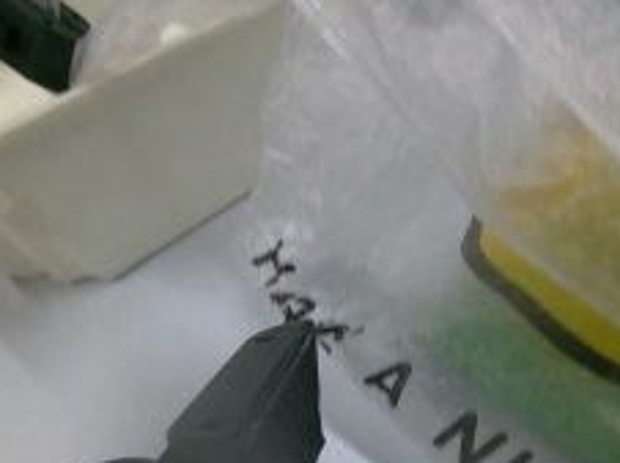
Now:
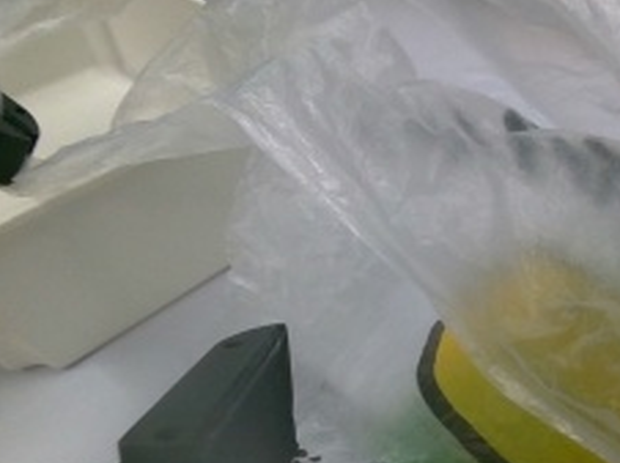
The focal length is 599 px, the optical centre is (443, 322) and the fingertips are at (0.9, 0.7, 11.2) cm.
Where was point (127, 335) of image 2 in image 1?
[177, 245]
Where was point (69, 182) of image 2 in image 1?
[111, 67]
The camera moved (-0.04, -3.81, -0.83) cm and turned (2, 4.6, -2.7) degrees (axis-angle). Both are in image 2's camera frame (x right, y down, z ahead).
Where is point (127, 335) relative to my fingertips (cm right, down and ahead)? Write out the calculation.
Same point in image 1: (177, 245)
Lens distortion: small
Corrected for the turn = (177, 245) rotated by (-2, -4.6, 2.7) degrees = (122, 249)
Parallax in y = 249 − 335 = -86 px
Pixels from centre = 249 − 322 = -73 px
Depth = (focal length × move down − pixels from centre × move ahead) / parallax = (599 × (-3.81) − (-73) × (-0.83)) / (-86) = (-2282.19 − 60.59) / (-86) = -2342.78 / (-86) = 27.2 cm
Right of the camera ≈ -14.5 cm
Down from the camera ≈ 0.6 cm
Offset = (right, down, depth) − fingertips = (-14.5, 0.6, 27.2) − (0.9, 0.7, 11.2) = (-15.4, -0.1, 16.0) cm
Between the fingers? no
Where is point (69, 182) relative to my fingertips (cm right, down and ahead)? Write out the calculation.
Same point in image 1: (111, 67)
Lens distortion: small
Corrected for the turn = (111, 67) rotated by (-2, -4.6, 2.7) degrees = (63, 63)
Parallax in y = 63 − 182 = -119 px
Pixels from centre = 63 − 322 = -259 px
Depth = (focal length × move down − pixels from centre × move ahead) / parallax = (599 × (-3.81) − (-259) × (-0.83)) / (-119) = (-2282.19 − 214.97) / (-119) = -2497.16 / (-119) = 21.0 cm
Right of the camera = (x − centre x) × depth / focal length = (69 − 443) × 21.0 / 599 = -13.1 cm
Down from the camera = (y − centre y) × depth / focal length = (182 − 322) × 21.0 / 599 = -4.9 cm
Offset = (right, down, depth) − fingertips = (-13.1, -4.9, 21.0) − (0.9, 0.7, 11.2) = (-14.0, -5.6, 9.8) cm
Between the fingers? no
